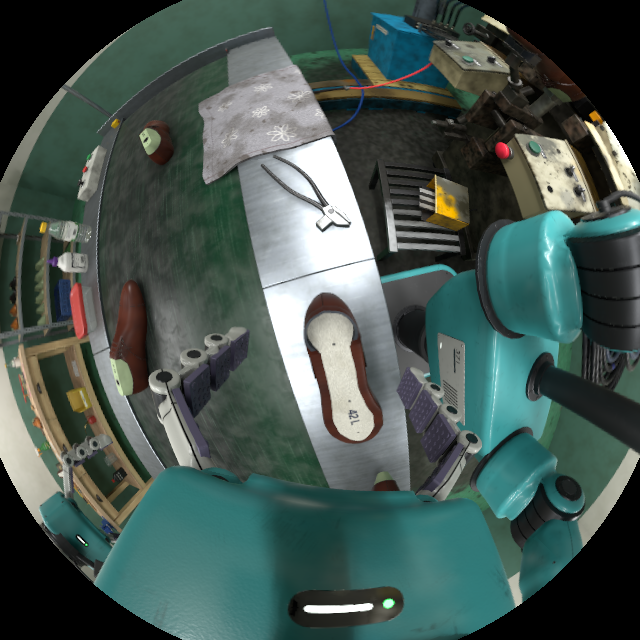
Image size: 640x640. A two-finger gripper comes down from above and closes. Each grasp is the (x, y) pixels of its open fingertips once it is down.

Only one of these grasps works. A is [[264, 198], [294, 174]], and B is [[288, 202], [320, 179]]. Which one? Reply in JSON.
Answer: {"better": "B", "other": "off_balance"}

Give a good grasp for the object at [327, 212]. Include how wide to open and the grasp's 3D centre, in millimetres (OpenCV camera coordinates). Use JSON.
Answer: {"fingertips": [[288, 200], [319, 179]], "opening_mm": 71, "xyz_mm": [-29, -233, 324]}

